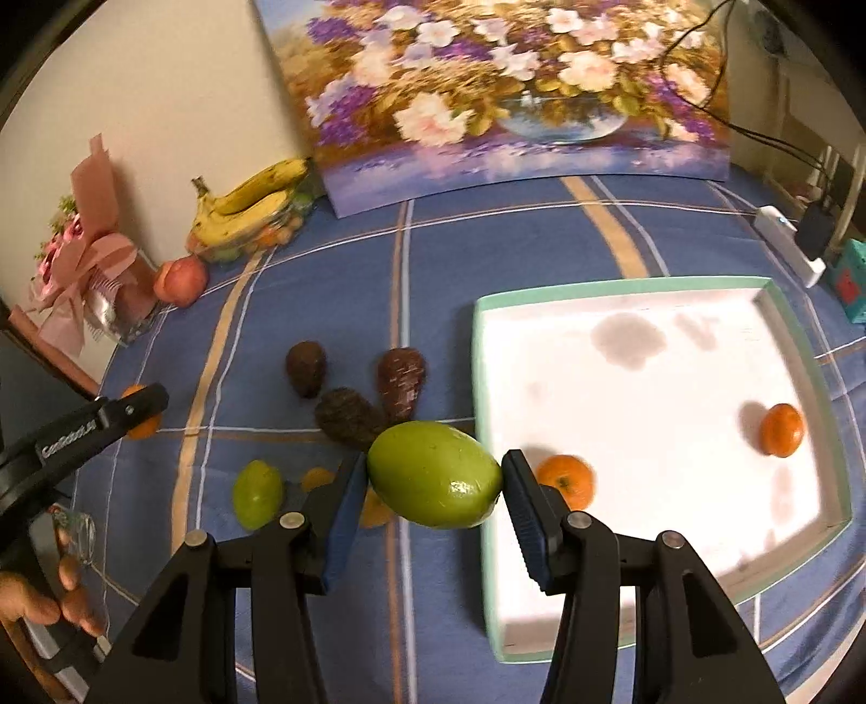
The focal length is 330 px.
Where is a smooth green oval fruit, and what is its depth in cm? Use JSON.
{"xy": [431, 473], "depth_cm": 10.0}
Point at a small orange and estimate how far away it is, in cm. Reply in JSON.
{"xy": [563, 473], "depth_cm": 15.8}
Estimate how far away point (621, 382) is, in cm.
20.2
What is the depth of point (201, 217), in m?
0.37
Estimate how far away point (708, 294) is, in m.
0.20
